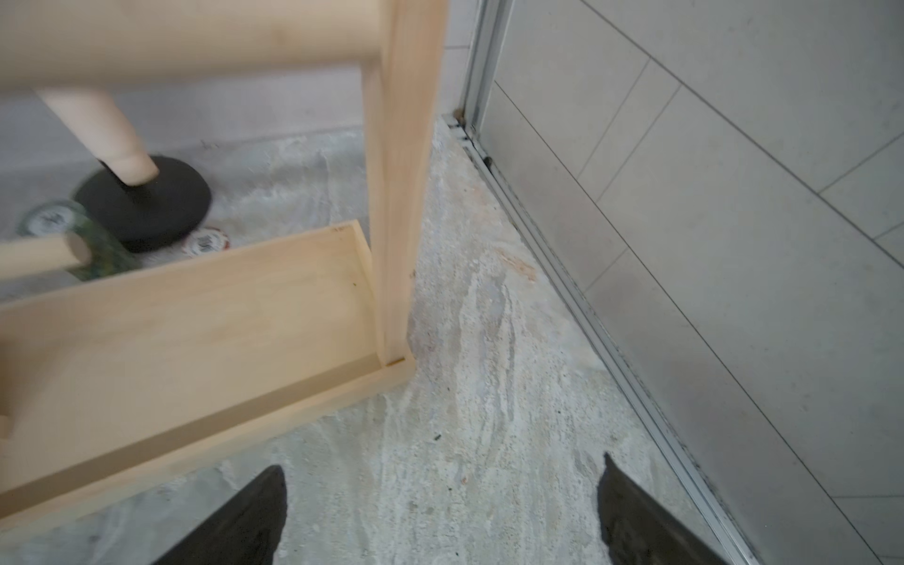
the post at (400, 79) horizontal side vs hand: left
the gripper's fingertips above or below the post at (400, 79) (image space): below
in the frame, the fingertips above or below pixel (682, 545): above
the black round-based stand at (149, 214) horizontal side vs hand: left
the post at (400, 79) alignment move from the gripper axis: left by 0.011m; up by 0.099m
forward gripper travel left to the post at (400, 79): 0.037m
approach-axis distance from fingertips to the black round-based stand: 0.245m
